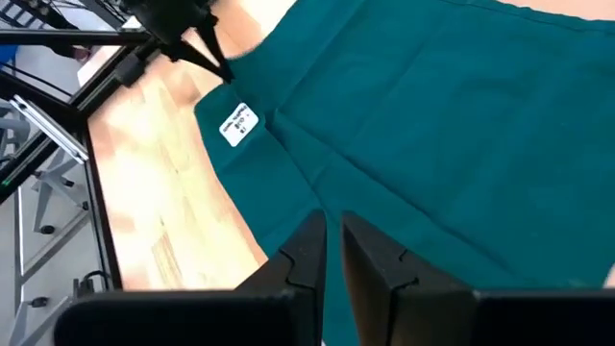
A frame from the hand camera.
In metres, what are the coordinates of the small white label in a camera-aligned frame (x right, y up, z backward) whose origin is the gripper's fingertip point? Answer: (-0.097, 0.082, -0.306)
